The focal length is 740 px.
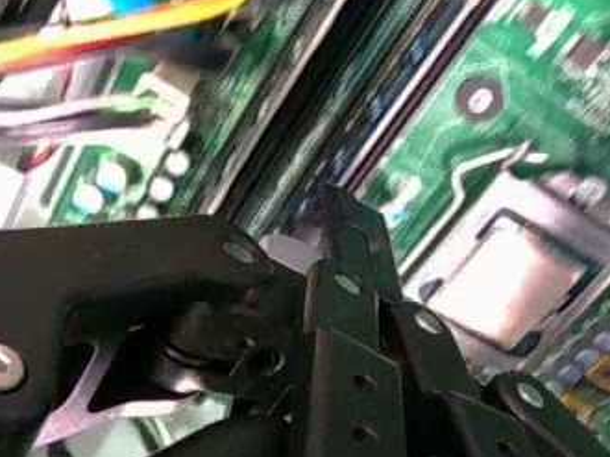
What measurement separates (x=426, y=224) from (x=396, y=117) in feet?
0.10

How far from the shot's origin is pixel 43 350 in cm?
7.9

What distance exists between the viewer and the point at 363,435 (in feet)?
0.28

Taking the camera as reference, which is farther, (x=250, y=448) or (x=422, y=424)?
(x=422, y=424)

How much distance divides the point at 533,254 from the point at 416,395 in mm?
100

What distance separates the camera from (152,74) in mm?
163

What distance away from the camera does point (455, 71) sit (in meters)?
0.18

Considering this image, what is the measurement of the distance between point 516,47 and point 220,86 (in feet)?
0.24

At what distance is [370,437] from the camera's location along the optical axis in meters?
0.09

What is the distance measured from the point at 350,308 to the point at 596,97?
0.10m

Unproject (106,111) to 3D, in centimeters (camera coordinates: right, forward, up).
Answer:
(-4.2, 15.4, 2.4)

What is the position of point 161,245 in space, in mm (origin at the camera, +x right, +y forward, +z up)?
(-22, 112, -3)

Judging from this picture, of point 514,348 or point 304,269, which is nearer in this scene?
point 304,269

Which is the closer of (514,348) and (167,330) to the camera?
(167,330)

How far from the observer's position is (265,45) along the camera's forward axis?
180mm

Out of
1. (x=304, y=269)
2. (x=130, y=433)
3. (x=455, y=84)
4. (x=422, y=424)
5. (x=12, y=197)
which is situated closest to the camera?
(x=422, y=424)

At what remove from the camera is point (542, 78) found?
0.596 ft

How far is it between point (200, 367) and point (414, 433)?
0.04m

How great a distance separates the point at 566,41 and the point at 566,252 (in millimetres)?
55

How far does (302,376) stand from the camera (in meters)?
0.10

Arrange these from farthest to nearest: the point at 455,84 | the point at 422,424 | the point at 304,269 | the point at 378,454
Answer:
the point at 455,84 > the point at 304,269 > the point at 422,424 > the point at 378,454

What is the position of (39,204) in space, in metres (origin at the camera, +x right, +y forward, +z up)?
(-0.078, 0.215, 0.007)

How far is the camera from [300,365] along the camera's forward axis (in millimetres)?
99
